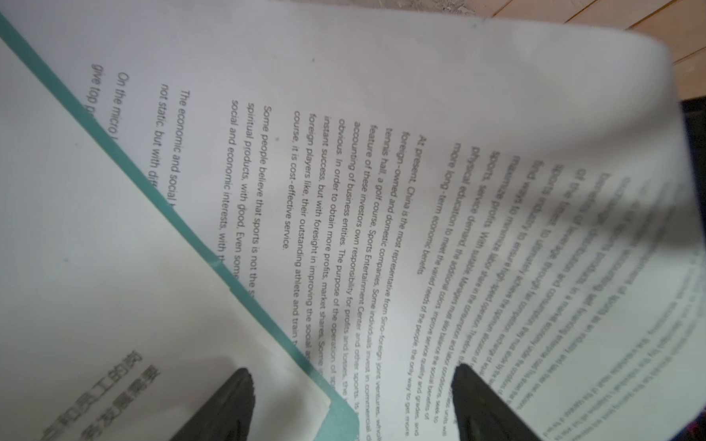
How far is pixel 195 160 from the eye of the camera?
100 mm

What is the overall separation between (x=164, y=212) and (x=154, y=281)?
0.072 feet

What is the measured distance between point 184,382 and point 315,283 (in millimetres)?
57

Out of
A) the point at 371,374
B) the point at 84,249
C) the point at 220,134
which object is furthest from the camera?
the point at 371,374

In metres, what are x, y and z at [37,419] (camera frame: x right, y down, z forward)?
(-0.080, 0.047, 0.066)

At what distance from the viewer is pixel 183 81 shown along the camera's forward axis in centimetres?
10.2

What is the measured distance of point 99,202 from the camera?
0.082m

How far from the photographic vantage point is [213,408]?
0.072 metres

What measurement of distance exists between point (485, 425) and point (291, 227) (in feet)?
0.304

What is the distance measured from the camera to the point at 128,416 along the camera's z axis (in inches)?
2.97

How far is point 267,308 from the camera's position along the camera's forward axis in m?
0.109

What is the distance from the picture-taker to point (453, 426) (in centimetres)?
14.9

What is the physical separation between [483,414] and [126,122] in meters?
0.139

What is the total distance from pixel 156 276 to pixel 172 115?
5.5cm

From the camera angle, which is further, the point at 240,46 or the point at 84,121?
the point at 240,46

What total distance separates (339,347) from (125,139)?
0.112m

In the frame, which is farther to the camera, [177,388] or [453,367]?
[453,367]

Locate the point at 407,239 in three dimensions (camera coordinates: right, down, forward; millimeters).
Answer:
(27, 9, 131)

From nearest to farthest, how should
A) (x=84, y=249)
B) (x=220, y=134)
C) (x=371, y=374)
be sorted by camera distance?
(x=84, y=249)
(x=220, y=134)
(x=371, y=374)

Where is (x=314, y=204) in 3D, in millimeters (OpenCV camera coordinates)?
(-18, -7, 122)

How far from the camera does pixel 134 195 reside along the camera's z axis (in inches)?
3.46

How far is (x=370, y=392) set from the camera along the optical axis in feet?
0.421
